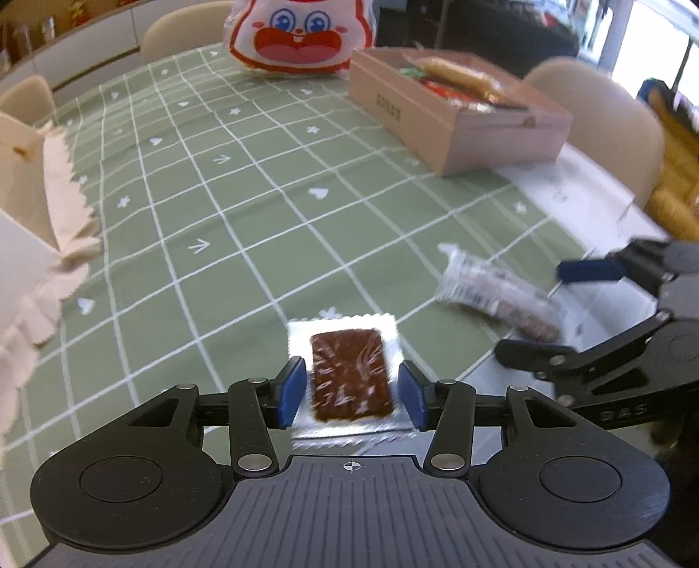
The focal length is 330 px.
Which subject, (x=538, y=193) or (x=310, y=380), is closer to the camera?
(x=310, y=380)

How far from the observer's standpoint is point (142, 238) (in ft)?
0.703

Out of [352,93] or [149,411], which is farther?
[352,93]

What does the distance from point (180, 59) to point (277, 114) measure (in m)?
0.342

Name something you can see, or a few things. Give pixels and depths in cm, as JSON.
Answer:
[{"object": "small square foil packet", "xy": [347, 376], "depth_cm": 15.4}]

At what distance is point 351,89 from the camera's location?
0.359m

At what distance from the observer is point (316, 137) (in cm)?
30.0

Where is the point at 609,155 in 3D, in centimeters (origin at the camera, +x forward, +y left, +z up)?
(48.9, -55.4, 28.5)

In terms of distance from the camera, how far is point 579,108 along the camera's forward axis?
51.0cm

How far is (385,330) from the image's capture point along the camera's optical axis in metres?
0.179

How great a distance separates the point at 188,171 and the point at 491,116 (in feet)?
0.914

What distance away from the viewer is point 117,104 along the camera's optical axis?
381 mm

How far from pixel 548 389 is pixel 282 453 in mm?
159

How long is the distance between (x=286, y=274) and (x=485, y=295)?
127 millimetres

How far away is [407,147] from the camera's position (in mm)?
299

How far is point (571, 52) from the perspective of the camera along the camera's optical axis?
3.694ft

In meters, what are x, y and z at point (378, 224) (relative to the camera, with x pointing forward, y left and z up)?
(0.233, -0.020, 0.046)

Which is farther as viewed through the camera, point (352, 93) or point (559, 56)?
point (559, 56)
